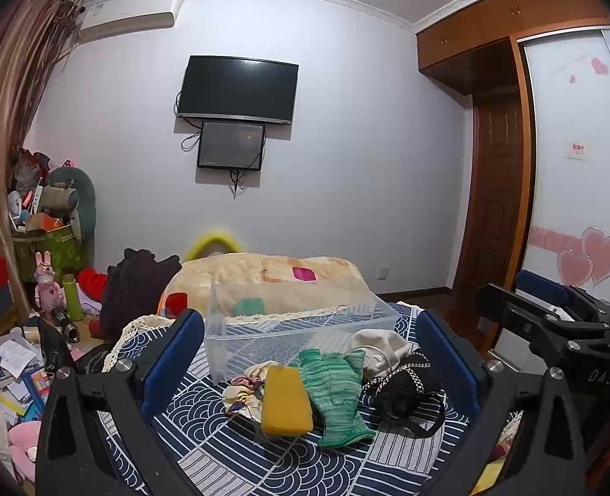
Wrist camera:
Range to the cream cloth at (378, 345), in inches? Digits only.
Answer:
10.7
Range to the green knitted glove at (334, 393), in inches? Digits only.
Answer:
8.5
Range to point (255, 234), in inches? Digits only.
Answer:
64.6
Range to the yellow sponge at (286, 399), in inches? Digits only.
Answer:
7.3
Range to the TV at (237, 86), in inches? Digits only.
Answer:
50.8
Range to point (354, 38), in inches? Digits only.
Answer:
56.3
